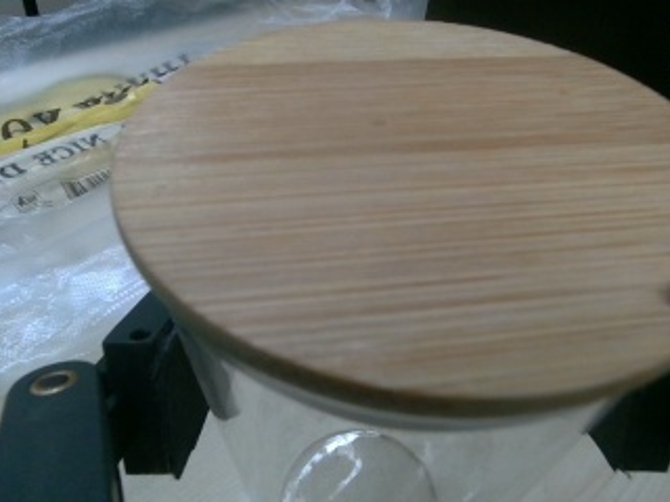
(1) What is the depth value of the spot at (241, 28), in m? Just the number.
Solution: 0.387
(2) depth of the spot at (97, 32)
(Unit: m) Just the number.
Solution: 0.292
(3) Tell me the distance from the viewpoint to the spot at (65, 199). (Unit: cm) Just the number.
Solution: 28.2
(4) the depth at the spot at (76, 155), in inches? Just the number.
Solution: 12.4
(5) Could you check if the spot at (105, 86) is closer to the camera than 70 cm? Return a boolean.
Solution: True
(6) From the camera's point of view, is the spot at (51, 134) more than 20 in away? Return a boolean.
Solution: False
